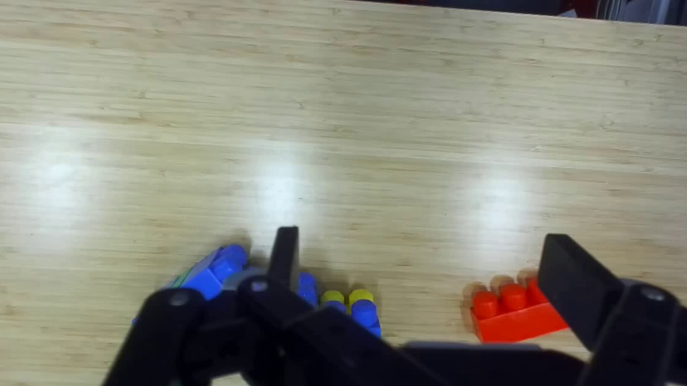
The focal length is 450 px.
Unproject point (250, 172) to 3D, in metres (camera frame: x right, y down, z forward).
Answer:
(-0.100, -0.022, 0.477)

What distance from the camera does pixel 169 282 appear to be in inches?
19.69

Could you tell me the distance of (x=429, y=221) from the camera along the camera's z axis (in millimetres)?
496

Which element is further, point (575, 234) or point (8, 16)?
point (575, 234)

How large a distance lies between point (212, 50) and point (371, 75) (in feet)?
0.533

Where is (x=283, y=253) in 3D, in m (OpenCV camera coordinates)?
(-0.018, 0.018, 0.134)

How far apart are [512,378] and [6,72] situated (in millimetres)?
535

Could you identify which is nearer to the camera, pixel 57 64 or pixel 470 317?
pixel 57 64

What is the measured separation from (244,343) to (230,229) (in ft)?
1.273

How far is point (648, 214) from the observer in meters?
0.505

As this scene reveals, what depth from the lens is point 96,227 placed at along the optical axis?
0.483 metres

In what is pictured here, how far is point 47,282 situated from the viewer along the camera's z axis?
0.494 metres

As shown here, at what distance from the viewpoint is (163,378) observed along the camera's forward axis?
0.082 metres

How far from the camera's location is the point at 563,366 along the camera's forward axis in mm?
92

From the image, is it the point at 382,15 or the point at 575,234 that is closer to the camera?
the point at 382,15

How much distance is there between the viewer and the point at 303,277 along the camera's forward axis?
481mm

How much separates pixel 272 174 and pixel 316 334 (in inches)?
15.68

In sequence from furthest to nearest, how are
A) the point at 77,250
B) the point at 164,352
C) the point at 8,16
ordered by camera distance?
the point at 77,250, the point at 8,16, the point at 164,352

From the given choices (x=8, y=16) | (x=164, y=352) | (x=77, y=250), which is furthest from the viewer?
(x=77, y=250)

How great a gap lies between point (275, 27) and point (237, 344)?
1.293 ft

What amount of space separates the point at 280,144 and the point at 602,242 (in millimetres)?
379

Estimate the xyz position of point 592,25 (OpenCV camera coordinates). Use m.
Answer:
(0.255, -0.172, 0.459)

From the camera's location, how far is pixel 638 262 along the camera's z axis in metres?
0.517
